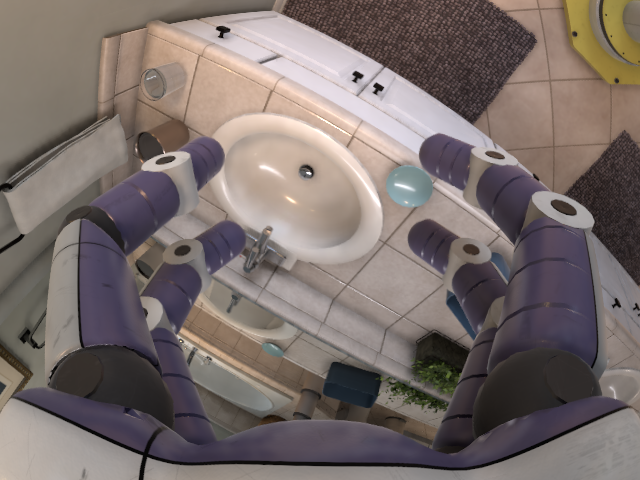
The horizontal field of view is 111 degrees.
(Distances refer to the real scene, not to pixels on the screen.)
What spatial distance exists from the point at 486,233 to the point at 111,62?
972 mm

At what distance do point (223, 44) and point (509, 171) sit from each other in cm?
79.5

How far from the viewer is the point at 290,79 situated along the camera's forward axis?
669 millimetres

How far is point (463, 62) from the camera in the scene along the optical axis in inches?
44.38

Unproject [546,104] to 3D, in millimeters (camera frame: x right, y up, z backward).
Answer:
(969, 580, -1094)

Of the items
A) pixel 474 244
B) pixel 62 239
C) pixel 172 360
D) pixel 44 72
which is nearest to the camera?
pixel 62 239

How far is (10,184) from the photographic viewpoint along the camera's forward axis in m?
0.44

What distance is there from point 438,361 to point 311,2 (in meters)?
1.45

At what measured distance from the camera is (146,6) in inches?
22.67

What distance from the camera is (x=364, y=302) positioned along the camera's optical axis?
988mm

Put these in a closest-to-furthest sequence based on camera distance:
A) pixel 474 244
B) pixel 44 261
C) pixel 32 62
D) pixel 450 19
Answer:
pixel 474 244 < pixel 32 62 < pixel 44 261 < pixel 450 19

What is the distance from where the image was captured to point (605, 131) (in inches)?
40.66

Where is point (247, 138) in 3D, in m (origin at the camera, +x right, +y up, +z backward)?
(-0.189, 0.265, -0.819)

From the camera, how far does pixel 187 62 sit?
2.185 ft

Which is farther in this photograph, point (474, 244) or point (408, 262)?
point (408, 262)

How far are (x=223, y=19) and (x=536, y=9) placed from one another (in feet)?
3.85

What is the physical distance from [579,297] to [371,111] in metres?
0.78

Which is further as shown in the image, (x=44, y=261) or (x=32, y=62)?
(x=44, y=261)

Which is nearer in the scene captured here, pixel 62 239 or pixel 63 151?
pixel 62 239

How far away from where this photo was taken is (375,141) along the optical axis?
0.66 meters

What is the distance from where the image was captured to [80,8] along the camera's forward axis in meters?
0.41

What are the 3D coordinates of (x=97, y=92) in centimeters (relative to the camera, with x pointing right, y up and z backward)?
(-54.2, 35.9, -61.9)

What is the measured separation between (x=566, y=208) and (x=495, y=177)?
3.8 centimetres
